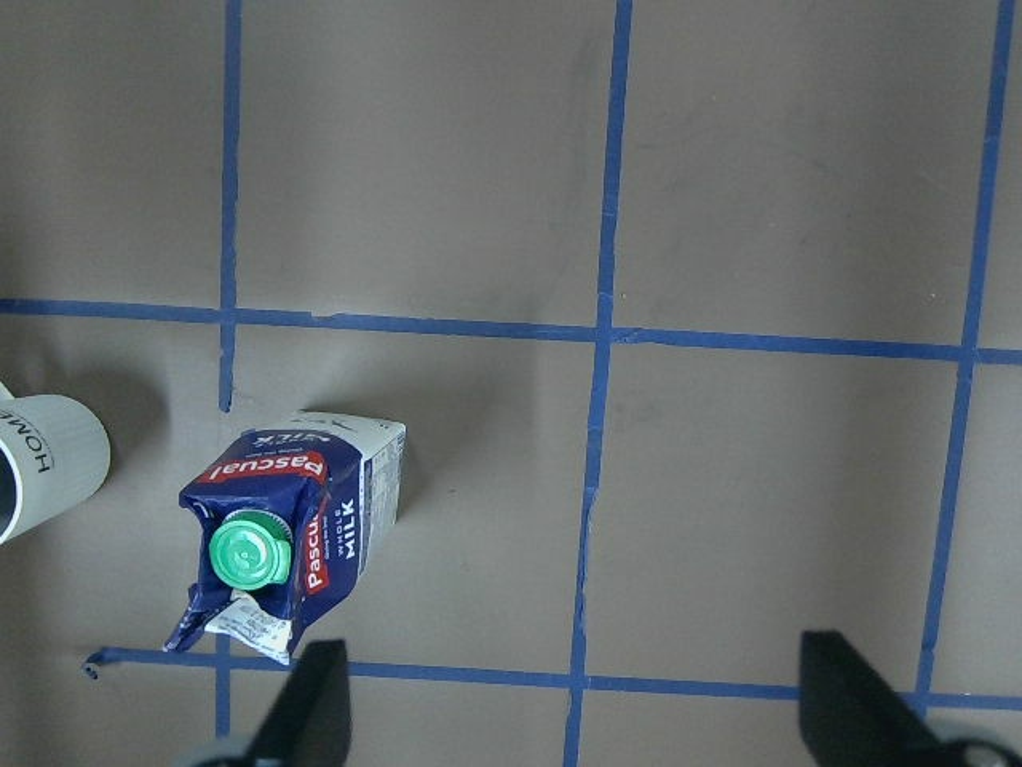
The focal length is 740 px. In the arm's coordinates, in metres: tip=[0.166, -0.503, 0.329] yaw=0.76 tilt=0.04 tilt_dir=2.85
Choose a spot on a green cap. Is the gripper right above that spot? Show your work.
Green cap: at (249, 547)
Going straight down, the gripper lands at: (544, 442)
Offset right in the picture ≈ -0.124 m
Offset up in the picture ≈ -0.014 m
Picture right, in the arm's axes = (cos(yaw), sin(yaw)) = (cos(0.76), sin(0.76)) = (0.725, 0.689)
Picture up, in the arm's axes = (-sin(yaw), cos(yaw)) = (-0.689, 0.725)
Move = offset right · picture right + offset up · picture up = -0.124 · (0.725, 0.689) + (-0.014) · (-0.689, 0.725) = (-0.080, -0.096) m
Target = tip + move = (0.166, -0.503) + (-0.080, -0.096) = (0.086, -0.599) m
Length of the move = √((-0.080)² + (-0.096)²) = 0.125 m
Lined up (within 0.02 m)? 0.125 ≥ 0.02, so no
